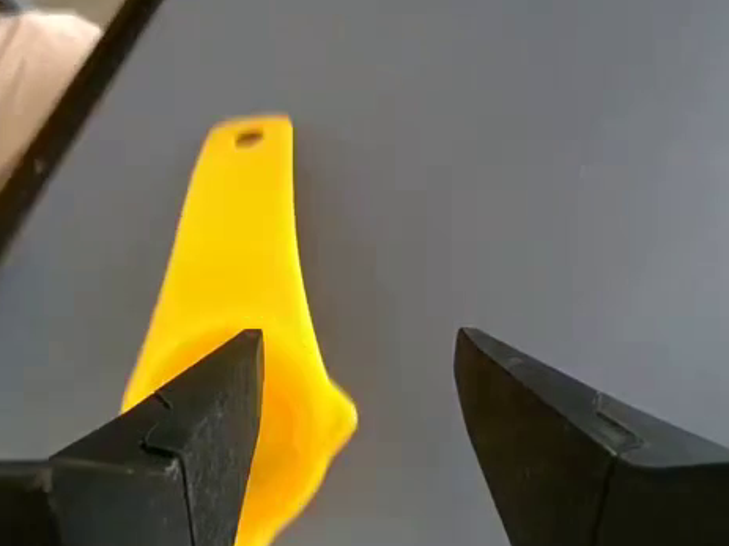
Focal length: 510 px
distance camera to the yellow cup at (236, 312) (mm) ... 105
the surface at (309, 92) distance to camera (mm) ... 149
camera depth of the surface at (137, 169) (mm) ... 147
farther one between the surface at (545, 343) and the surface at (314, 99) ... surface at (314, 99)
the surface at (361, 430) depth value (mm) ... 120
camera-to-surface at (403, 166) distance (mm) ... 138
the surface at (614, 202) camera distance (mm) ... 130
